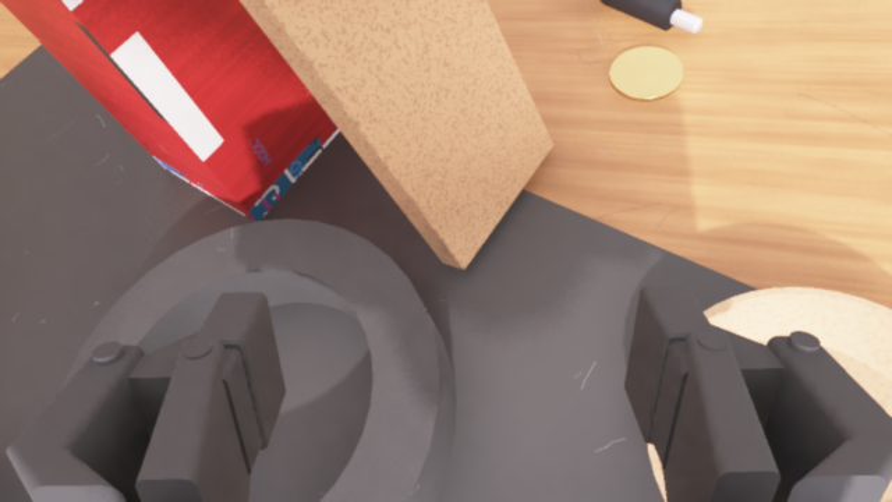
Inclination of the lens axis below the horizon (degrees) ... 58
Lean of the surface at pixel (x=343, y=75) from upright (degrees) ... 20
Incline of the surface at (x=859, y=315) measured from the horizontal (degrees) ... 73
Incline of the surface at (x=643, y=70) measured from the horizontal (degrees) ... 0
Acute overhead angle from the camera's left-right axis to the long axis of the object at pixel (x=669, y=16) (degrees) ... 45
